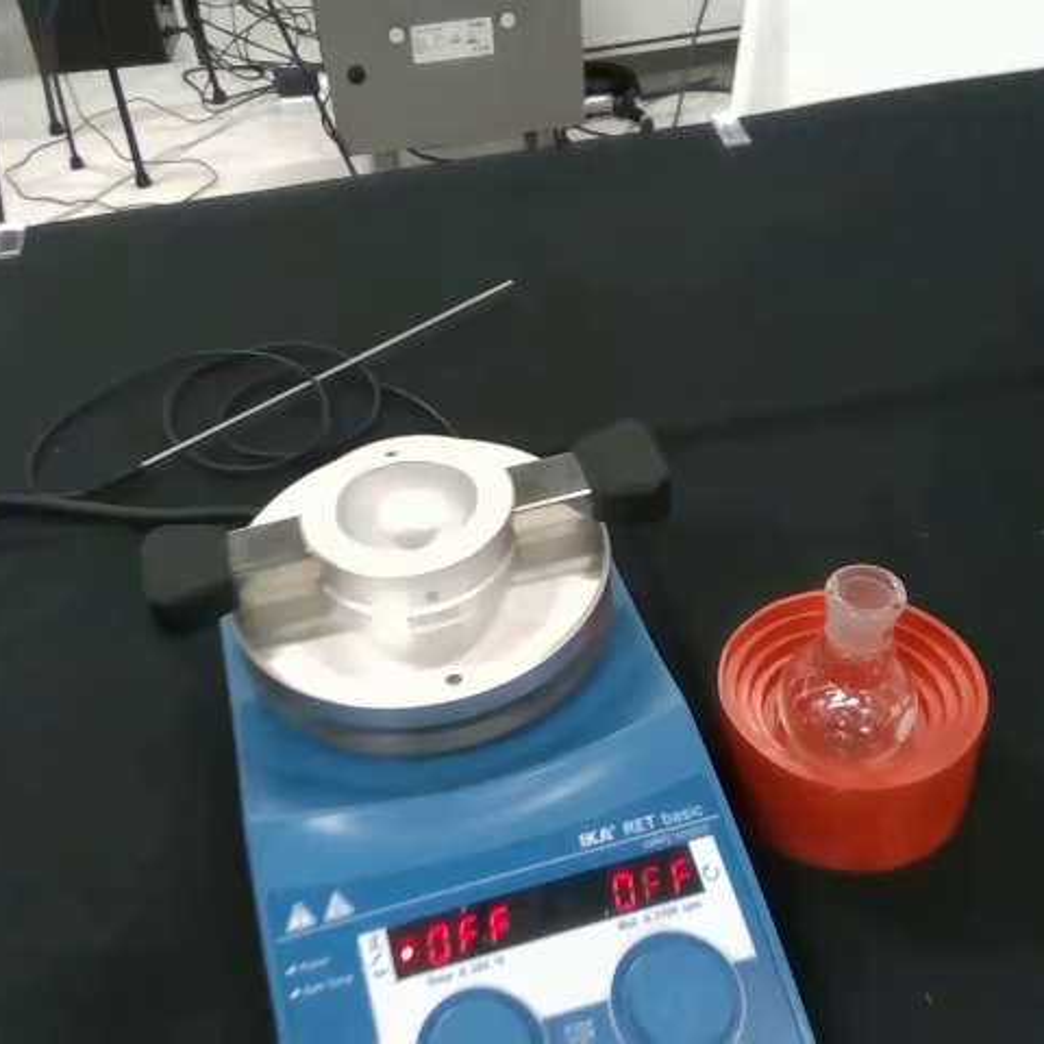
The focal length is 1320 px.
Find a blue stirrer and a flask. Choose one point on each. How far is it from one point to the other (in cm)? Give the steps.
Blue stirrer: pixel (477, 849), depth: about 43.8 cm
Flask: pixel (851, 686), depth: about 46.9 cm
Difference in the image plane: about 14.1 cm
Depth difference = 46.9 - 43.8 = 3.1 cm
Distance = sqrt(difference in the image plane^2 + depth difference^2) = sqrt(14.1^2 + 3.1^2) = 14.4 cm
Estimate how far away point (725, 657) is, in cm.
49.9
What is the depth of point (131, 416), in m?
0.73
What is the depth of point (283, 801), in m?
0.45
